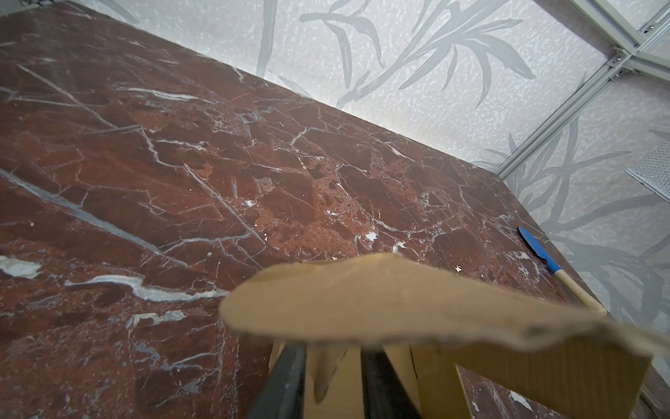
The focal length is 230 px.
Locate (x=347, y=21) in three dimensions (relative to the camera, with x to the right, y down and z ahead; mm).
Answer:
(28, -377, 508)

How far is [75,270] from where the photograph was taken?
0.18m

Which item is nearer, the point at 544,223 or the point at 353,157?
the point at 353,157

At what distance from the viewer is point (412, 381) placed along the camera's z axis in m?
0.23

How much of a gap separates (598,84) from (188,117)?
0.96 metres

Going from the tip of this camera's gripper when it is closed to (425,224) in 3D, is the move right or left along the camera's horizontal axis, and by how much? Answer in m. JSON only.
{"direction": "right", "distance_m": 0.164}

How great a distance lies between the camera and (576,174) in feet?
2.08

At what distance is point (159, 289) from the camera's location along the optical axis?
19.8 centimetres

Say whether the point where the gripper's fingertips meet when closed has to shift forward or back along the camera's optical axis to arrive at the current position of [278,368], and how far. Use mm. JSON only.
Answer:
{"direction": "back", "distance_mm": 22}

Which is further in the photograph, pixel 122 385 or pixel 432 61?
pixel 432 61

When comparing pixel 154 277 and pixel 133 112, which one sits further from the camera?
pixel 133 112

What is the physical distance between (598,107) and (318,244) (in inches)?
33.18

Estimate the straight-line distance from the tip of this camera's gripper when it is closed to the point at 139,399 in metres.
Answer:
0.16

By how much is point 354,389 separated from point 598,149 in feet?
2.71

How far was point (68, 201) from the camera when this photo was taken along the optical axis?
0.21 meters

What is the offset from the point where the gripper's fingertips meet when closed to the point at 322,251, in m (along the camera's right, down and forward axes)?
(-0.013, -0.001, 0.198)

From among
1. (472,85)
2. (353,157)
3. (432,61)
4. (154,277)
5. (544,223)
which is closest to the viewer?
(154,277)

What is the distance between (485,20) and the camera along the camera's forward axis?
0.53m

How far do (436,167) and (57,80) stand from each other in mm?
683

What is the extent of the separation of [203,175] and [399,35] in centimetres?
51.3

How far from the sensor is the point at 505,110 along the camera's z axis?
677 mm

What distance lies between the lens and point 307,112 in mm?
512

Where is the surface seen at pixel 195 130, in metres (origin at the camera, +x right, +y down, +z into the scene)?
(-0.198, -0.105, 0.337)

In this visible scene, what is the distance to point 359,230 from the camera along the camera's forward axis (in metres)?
0.34

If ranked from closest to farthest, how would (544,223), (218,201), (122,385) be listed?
1. (122,385)
2. (218,201)
3. (544,223)

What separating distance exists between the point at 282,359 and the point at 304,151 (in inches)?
14.47

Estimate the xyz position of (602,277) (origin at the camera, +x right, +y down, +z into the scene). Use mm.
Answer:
(628, 151, 549)
